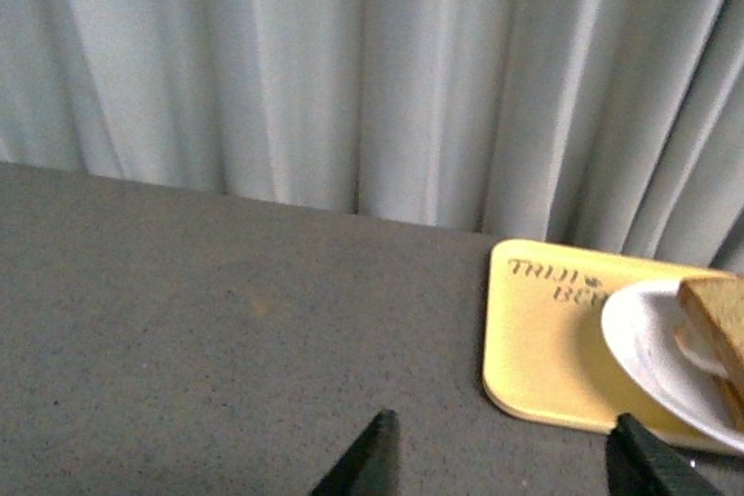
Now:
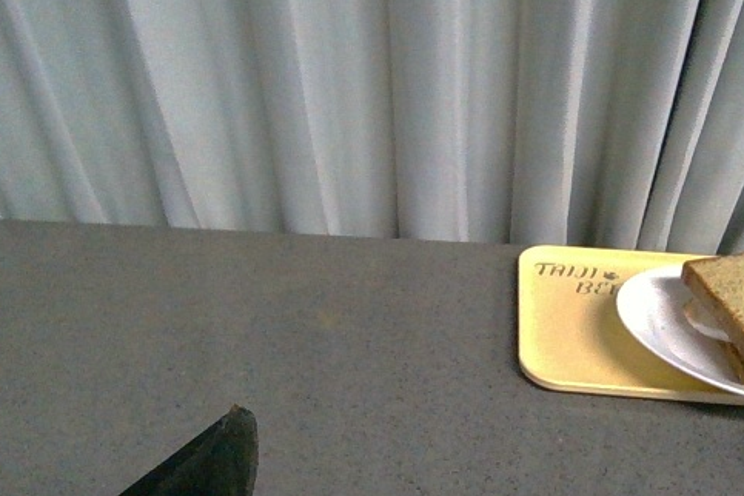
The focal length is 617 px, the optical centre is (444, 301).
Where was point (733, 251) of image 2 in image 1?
[732, 268]
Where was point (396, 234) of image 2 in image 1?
[354, 209]
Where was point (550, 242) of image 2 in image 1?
[528, 236]
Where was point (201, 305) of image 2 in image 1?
[111, 274]
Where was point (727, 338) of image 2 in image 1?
[726, 374]
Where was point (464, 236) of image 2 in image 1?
[431, 219]
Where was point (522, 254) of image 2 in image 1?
[496, 248]
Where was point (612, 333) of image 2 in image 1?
[591, 353]
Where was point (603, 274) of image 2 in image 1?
[584, 280]
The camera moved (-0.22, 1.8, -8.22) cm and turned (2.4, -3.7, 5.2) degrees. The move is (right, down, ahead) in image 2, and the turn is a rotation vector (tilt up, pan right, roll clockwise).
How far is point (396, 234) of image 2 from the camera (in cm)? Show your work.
In image 1: (354, 209)
Lens distortion: small
Corrected for the turn = (354, 209) rotated by (-2.4, 3.7, -5.2) degrees = (388, 242)
Parallax in x = 388 - 396 = -8 px, too small to triangulate
Depth: about 72.0 cm
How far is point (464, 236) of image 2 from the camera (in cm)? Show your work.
In image 1: (431, 219)
Lens distortion: small
Corrected for the turn = (431, 219) rotated by (-2.4, 3.7, -5.2) degrees = (465, 245)
Parallax in y = 245 - 236 = 9 px, too small to triangulate
Depth: about 71.5 cm
